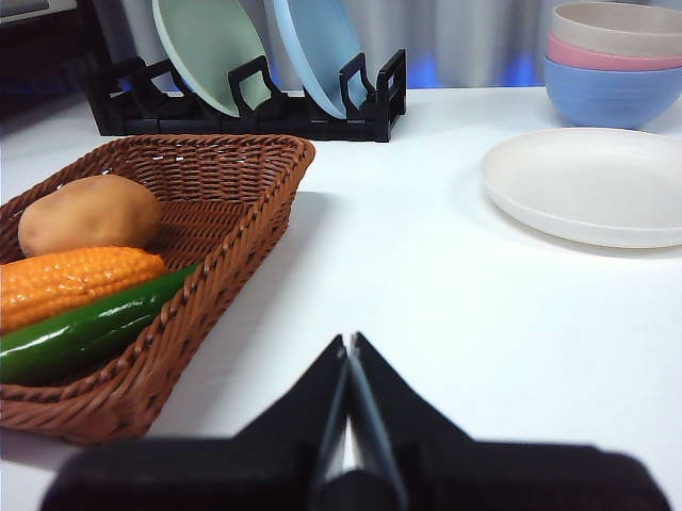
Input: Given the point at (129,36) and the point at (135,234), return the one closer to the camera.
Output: Checking the point at (129,36) against the point at (135,234), the one with less depth is the point at (135,234).
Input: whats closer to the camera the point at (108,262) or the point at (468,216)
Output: Comparing the point at (108,262) with the point at (468,216), the nearer to the camera is the point at (108,262).
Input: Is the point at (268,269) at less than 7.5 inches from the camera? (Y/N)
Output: N
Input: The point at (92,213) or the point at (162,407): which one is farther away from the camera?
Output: Of the point at (92,213) and the point at (162,407), the more distant from the viewpoint is the point at (92,213).
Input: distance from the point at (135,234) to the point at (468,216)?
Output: The distance separating the point at (135,234) and the point at (468,216) is roughly 10.0 inches.
